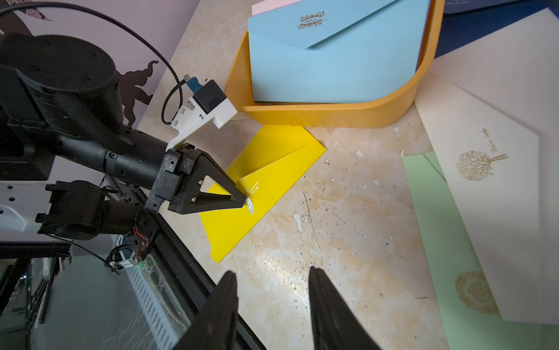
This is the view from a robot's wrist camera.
[request] Which gripper-frame move puts the fingers right at the light blue envelope seen at (334,51) (centimeters)? No need to be exact.
[reply] 7 right, 10 up, 20 forward
[request] In the approach direction, what's the distance between the fingertips and the yellow envelope seen at (284,150) (centimeters)? No need to be exact. Leave out the unit.
[reply] 21
[request] If I want the fingers aimed exactly at the orange storage box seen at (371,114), how do I shift them without going forward (centimeters)? No need to be exact.
[reply] 9 right, 5 up
[request] How big a vertical shift, in the gripper's frame, aims the gripper at the pale green envelope seen at (478,331) (centimeters)? No need to be exact.
[reply] 8 down
